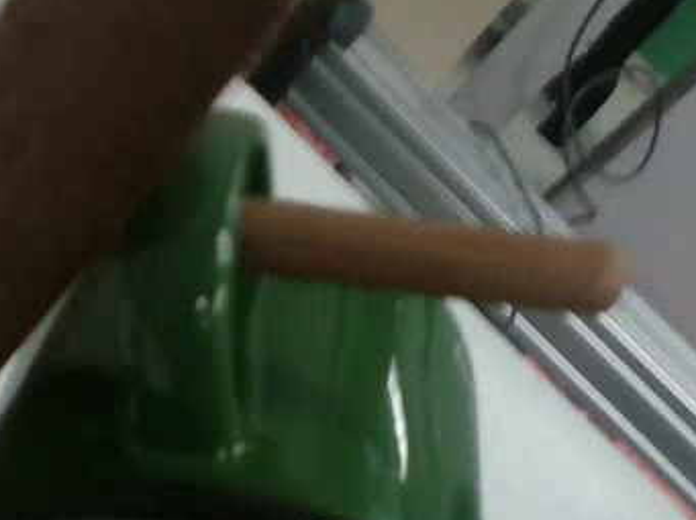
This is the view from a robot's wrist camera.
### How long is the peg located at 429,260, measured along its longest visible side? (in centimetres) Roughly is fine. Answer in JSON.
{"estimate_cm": 4}

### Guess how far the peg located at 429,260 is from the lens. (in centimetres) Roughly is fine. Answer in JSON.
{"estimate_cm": 14}

